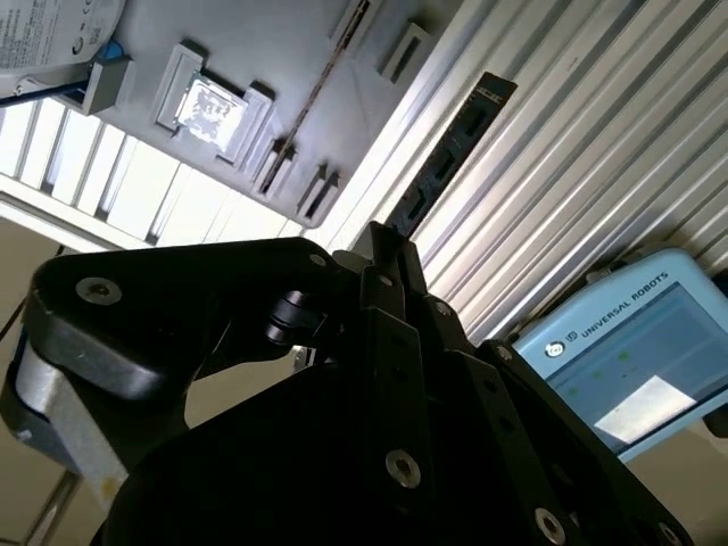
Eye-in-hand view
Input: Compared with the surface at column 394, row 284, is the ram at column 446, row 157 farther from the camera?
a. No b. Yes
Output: b
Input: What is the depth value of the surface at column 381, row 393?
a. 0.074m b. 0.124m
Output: a
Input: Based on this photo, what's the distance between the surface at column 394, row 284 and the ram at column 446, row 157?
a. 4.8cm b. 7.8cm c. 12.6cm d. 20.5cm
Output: a
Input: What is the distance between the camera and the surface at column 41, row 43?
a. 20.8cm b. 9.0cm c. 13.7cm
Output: a
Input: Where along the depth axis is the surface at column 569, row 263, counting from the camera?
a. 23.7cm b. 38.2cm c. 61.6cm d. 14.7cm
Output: b
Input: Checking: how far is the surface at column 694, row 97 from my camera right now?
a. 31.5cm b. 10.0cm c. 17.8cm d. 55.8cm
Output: a
